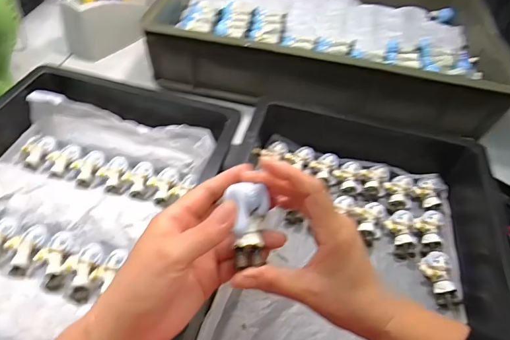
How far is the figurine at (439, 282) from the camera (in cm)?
43.6
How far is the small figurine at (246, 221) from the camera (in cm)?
27.3
